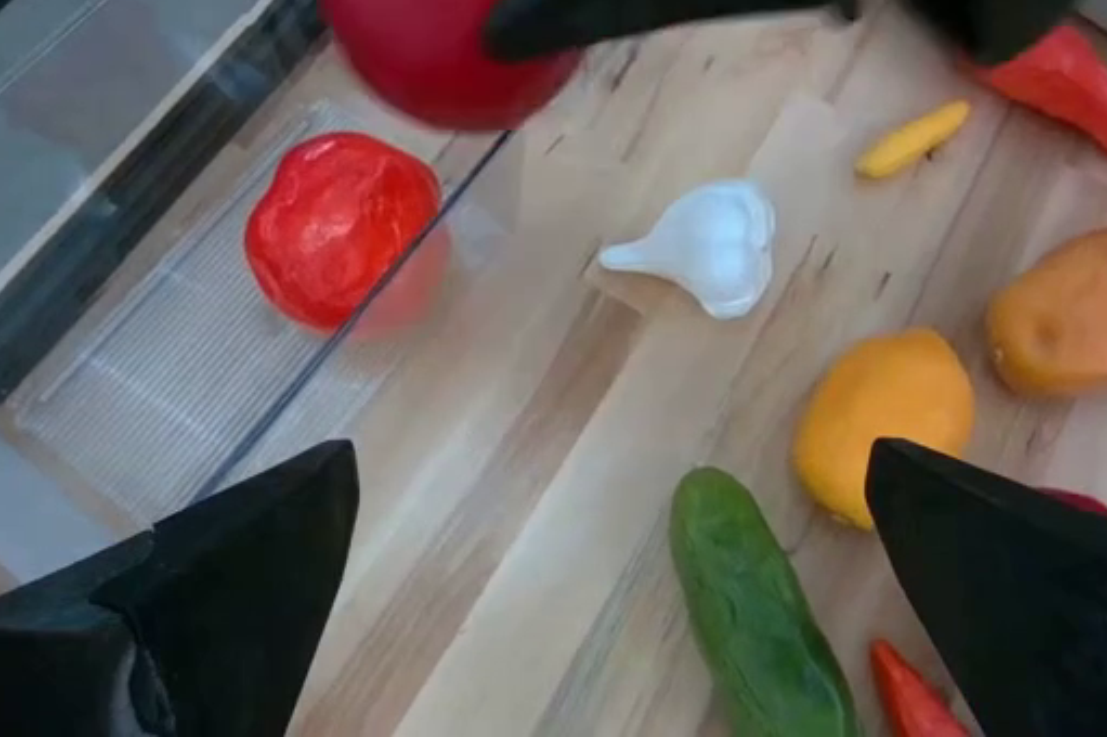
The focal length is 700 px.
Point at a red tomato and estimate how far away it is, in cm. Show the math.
Position in the image: (347, 207)
Edges: (267, 294), (393, 147)
Apparent size = √((393 − 267)² + (294 − 147)²) = 194 px
Actual size ≈ 7.4 cm
Distance from the camera = focal length × actual size / apparent size = 700 × 7.4 / 194 = 26.7 cm
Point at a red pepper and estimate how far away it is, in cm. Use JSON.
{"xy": [1058, 79], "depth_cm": 32.4}
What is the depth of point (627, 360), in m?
0.311
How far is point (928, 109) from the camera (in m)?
0.351
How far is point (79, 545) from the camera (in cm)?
25.0
